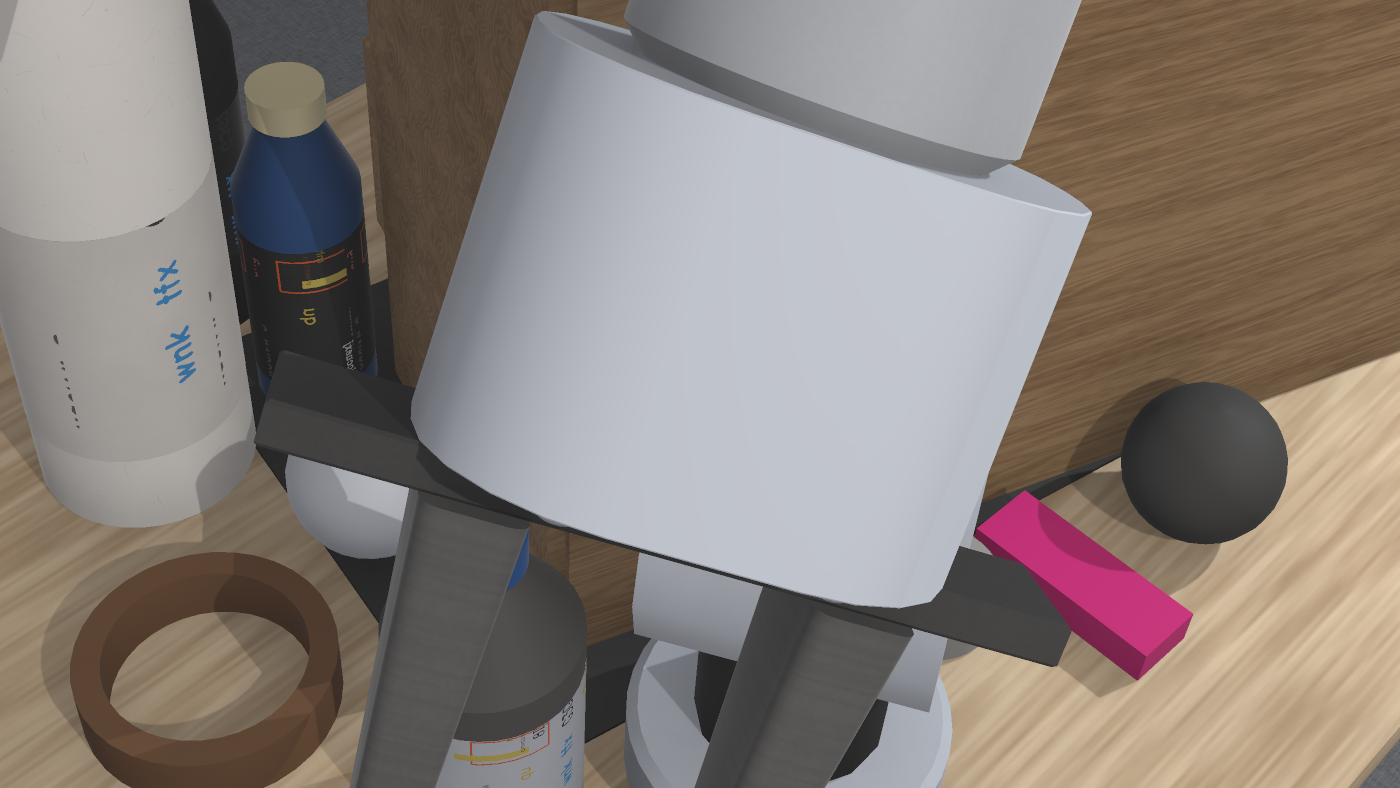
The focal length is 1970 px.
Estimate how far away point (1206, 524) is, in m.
0.789
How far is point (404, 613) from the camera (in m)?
0.237
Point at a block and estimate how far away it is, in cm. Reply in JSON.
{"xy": [1088, 585], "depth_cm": 78.6}
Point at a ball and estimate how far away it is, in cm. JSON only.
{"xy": [1204, 463], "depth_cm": 77.9}
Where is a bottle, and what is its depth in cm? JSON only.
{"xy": [301, 227], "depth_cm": 76.8}
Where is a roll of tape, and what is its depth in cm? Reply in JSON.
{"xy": [190, 597], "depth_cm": 76.2}
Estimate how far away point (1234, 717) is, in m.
0.765
